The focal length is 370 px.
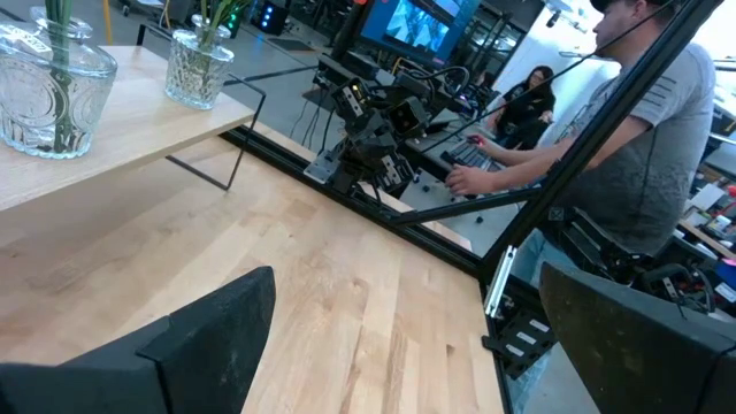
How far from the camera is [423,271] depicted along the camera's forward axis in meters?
0.719

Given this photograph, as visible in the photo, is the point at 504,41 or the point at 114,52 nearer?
the point at 114,52

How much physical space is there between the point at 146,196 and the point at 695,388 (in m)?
0.588

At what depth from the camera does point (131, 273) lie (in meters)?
0.408

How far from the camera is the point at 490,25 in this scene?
398.1cm

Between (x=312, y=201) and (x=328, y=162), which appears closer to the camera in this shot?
(x=312, y=201)

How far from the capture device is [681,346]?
0.063m

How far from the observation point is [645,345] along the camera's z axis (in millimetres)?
70

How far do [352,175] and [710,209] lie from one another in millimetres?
4138

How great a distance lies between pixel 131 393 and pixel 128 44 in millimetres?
3683

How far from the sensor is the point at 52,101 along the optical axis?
256 mm

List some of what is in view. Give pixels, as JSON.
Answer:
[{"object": "person", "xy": [644, 150]}]

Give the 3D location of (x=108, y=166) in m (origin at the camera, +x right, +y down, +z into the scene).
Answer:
(-0.217, -0.037, 0.305)

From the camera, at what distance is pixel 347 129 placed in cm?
57.9

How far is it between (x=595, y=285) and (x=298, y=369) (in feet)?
1.266

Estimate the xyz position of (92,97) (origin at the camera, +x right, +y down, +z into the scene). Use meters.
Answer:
(-0.209, -0.086, 0.277)

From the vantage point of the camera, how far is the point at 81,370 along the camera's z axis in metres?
0.045

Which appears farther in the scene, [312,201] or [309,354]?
[312,201]
